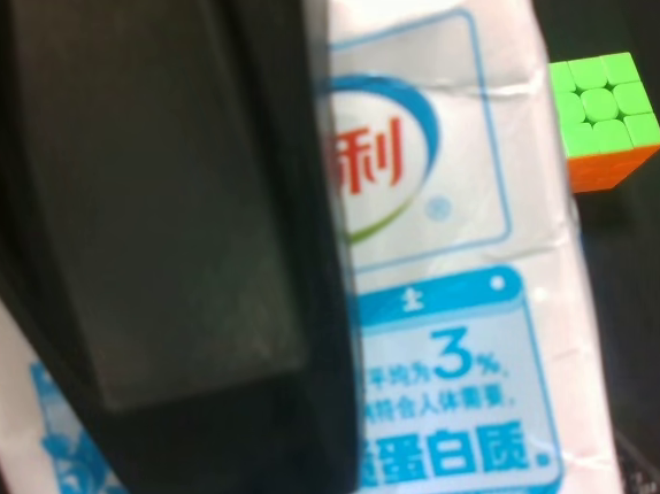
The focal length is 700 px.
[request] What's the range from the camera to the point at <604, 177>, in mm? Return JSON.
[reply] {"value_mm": 434}
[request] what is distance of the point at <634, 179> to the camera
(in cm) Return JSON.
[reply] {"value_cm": 45.4}
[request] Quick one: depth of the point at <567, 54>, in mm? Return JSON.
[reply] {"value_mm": 478}
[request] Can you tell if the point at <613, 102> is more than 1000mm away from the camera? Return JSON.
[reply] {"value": false}
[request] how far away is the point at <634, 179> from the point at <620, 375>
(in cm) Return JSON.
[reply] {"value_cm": 12.9}
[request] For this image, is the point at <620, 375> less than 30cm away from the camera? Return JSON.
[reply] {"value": false}
